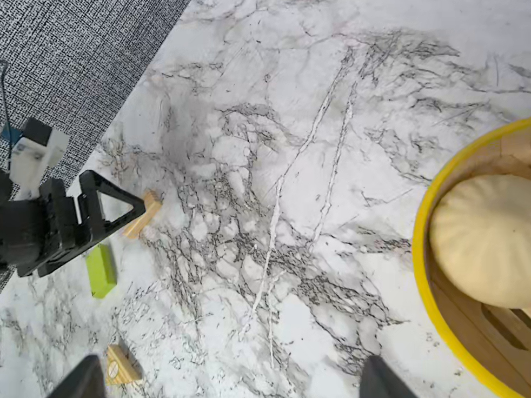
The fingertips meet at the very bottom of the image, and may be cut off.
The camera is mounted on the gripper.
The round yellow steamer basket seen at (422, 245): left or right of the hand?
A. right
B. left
A.
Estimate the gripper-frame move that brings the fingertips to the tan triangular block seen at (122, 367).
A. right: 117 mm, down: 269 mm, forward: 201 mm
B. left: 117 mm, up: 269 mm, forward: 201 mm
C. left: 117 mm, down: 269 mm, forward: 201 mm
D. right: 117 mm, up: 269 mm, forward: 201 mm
C.
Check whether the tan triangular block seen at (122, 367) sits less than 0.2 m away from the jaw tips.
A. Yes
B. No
B.
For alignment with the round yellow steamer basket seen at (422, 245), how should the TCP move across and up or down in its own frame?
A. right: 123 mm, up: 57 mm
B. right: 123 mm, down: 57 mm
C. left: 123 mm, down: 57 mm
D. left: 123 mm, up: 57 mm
B.
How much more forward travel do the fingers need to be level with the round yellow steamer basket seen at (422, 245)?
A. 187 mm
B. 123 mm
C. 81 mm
B.
